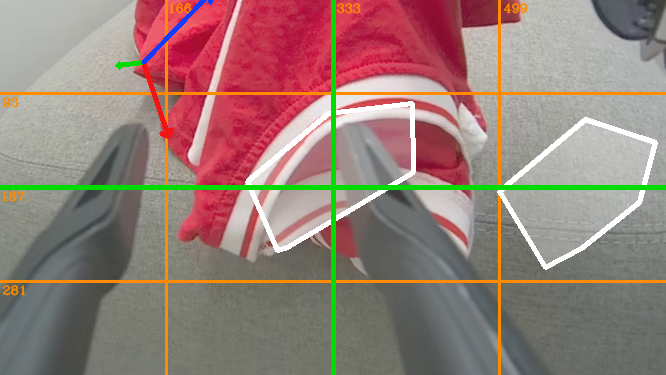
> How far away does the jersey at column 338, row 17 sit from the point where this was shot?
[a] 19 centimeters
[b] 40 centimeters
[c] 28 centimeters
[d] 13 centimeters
a
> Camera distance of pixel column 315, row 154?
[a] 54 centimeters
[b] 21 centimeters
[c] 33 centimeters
b
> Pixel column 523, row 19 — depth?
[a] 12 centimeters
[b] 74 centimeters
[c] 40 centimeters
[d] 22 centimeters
c
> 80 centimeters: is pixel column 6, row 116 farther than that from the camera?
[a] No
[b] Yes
a
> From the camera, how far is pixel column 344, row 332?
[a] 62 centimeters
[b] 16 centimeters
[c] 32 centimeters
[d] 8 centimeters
c
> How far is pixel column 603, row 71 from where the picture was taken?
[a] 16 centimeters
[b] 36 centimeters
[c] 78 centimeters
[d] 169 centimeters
b
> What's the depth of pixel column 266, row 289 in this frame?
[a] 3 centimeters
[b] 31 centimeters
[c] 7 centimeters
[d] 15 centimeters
b
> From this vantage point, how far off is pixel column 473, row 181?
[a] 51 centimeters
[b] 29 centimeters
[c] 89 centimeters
b
